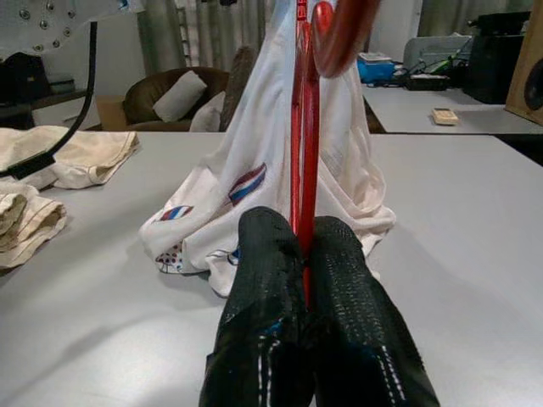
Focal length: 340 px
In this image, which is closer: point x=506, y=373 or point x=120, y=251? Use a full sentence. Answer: Between point x=506, y=373 and point x=120, y=251, the one that comes first in depth is point x=506, y=373.
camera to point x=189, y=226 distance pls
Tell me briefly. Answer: The distance from the camera to point x=189, y=226 is 33.3 cm.
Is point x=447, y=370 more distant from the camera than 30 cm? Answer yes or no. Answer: No
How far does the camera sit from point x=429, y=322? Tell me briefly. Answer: The picture puts point x=429, y=322 at a depth of 27.1 cm.
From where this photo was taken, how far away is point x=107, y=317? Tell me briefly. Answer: Point x=107, y=317 appears at a camera distance of 28.9 cm.
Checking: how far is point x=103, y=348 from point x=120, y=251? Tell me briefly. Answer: Between point x=103, y=348 and point x=120, y=251, the distance is 13.5 cm.
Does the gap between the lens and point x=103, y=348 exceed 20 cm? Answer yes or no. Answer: Yes
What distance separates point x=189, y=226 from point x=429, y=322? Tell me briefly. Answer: The Euclidean distance from point x=189, y=226 to point x=429, y=322 measures 22.6 cm.
